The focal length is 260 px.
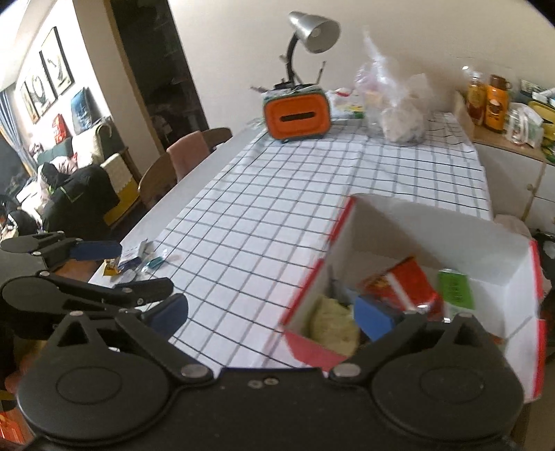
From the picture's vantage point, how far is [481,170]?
1.544ft

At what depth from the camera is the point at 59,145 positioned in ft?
6.605

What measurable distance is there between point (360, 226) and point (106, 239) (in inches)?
75.40

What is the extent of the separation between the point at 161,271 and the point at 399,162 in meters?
0.587

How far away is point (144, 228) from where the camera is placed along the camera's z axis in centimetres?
59.0

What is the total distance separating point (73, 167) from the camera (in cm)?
179.2

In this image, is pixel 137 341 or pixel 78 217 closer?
pixel 137 341

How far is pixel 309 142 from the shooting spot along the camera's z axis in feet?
2.344

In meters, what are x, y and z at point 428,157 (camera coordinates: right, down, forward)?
(0.399, -0.202, 0.552)

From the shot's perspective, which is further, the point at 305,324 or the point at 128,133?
the point at 128,133

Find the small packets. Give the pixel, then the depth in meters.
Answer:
(138,262), 0.482 meters

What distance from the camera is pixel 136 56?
2282mm

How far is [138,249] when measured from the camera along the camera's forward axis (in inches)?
19.58

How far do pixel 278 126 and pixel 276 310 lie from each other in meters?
0.538

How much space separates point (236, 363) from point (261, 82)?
1.154 metres

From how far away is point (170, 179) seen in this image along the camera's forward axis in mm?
871

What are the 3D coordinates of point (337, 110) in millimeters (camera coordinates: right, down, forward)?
(228, -442, 814)

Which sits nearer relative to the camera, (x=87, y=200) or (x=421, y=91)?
(x=421, y=91)
